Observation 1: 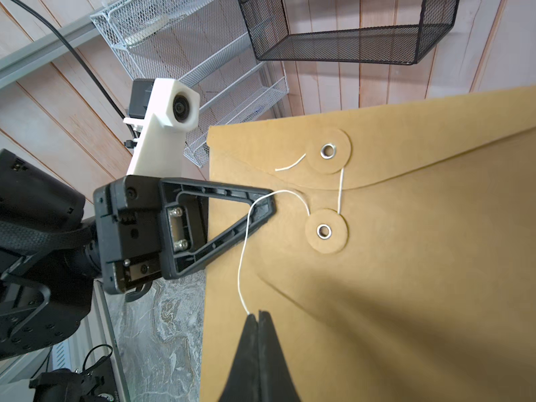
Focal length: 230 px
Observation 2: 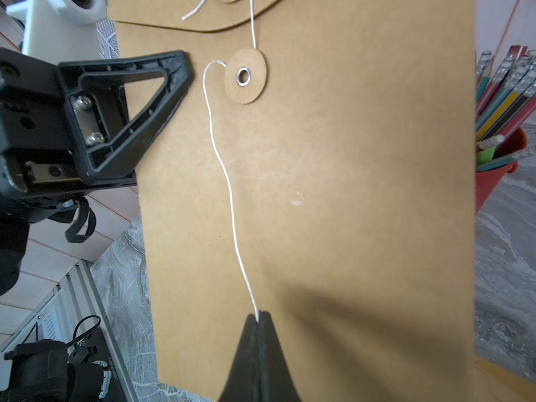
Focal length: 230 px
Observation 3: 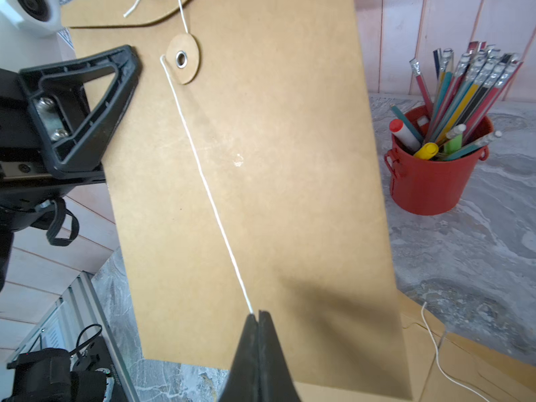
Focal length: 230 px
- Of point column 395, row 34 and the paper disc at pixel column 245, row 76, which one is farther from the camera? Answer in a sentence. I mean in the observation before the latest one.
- The paper disc at pixel column 245, row 76 is the farther one.
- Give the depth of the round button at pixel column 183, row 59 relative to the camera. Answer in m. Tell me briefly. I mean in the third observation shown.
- Estimated at 0.119 meters.
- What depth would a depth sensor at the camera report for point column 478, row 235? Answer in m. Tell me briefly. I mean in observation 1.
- Point column 478, row 235 sits about 0.097 meters away.
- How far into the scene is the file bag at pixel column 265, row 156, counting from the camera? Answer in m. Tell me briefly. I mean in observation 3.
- Looks like 0.109 meters.
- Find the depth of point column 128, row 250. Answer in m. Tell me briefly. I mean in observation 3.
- Estimated at 0.157 meters.
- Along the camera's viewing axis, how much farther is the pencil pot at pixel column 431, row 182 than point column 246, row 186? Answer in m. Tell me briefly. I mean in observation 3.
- My estimate is 0.175 meters.
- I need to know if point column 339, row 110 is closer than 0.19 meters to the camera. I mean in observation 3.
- yes
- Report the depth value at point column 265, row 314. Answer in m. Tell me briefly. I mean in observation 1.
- Point column 265, row 314 sits about 0.090 meters away.
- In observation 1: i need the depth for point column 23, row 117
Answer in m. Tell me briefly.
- About 0.397 meters from the camera.
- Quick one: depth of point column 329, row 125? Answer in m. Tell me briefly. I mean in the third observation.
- The camera is 0.096 meters from point column 329, row 125.
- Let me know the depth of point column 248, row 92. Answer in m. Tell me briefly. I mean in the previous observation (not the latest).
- 0.106 meters or so.
